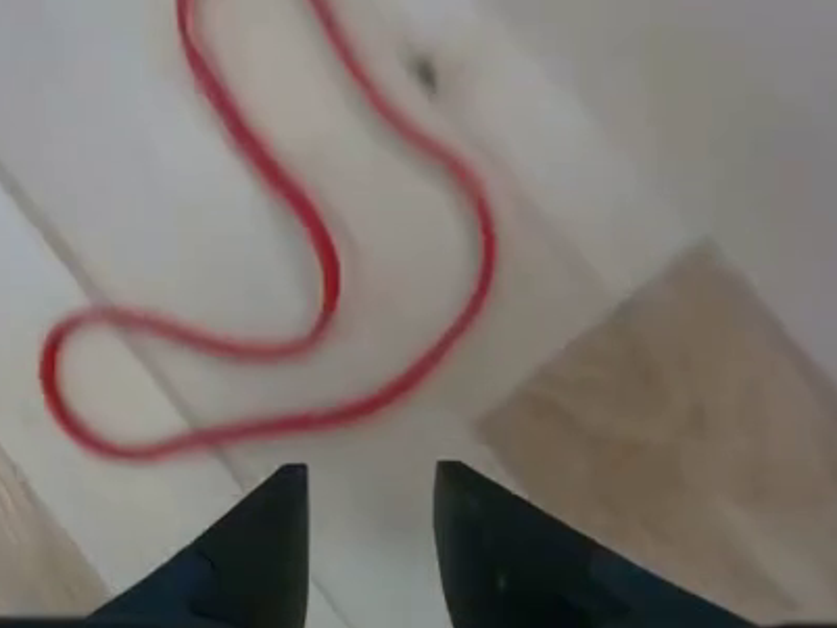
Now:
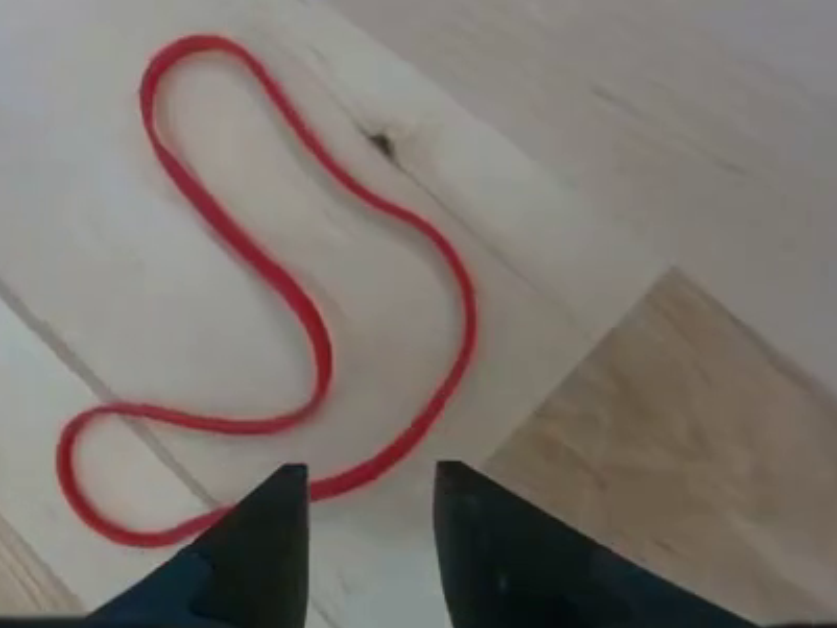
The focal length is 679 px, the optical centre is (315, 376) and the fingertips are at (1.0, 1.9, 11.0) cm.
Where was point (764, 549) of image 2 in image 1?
[750, 540]
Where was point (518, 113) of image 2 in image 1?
[572, 57]
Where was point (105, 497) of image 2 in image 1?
[87, 407]
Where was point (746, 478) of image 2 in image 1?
[741, 466]
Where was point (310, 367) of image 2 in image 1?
[316, 294]
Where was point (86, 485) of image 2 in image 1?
[69, 393]
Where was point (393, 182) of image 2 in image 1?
[430, 113]
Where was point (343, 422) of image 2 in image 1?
[345, 354]
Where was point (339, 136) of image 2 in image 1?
[380, 57]
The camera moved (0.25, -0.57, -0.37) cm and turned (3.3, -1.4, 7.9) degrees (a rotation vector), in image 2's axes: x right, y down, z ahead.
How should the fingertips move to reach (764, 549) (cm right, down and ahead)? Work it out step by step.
In image 1: (750, 540)
Lens distortion: small
With the camera's turn undone = (750, 540) rotated by (-3.3, 1.4, -7.9) degrees = (802, 520)
Parallax in x = 802 - 764 = 38 px
Pixels from centre = 802 - 315 = 487 px
Depth = (focal length * move right - pixels from centre * move ahead) / parallax = (679 * 0.25 - 487 * (-0.37)) / 38 = (169.75 - (-180.19)) / 38 = 349.94 / 38 = 9.2 cm
Right of the camera = (x - centre x) * depth / focal length = (764 - 315) * 9.2 / 679 = 6.1 cm
Down from the camera = (y - centre y) * depth / focal length = (549 - 376) * 9.2 / 679 = 2.3 cm
Offset = (right, down, depth) - fingertips = (6.1, 2.3, 9.2) - (1.0, 1.9, 11.0) = (5.1, 0.4, -1.8) cm
Between the fingers? no
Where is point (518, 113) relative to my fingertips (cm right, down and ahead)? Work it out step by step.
In image 1: (572, 57)
Lens distortion: small
With the camera's turn undone = (572, 57) rotated by (-3.3, 1.4, -7.9) degrees = (541, 68)
Parallax in y = 68 - 113 = -45 px
Pixels from centre = 68 - 376 = -308 px
Depth = (focal length * move down - pixels from centre * move ahead) / parallax = (679 * (-0.57) - (-308) * (-0.37)) / (-45) = (-387.03 - 113.96) / (-45) = -500.99 / (-45) = 11.1 cm
Right of the camera = (x - centre x) * depth / focal length = (518 - 315) * 11.1 / 679 = 3.3 cm
Down from the camera = (y - centre y) * depth / focal length = (113 - 376) * 11.1 / 679 = -4.3 cm
Offset = (right, down, depth) - fingertips = (3.3, -4.3, 11.1) - (1.0, 1.9, 11.0) = (2.3, -6.2, 0.1) cm
Between the fingers? no
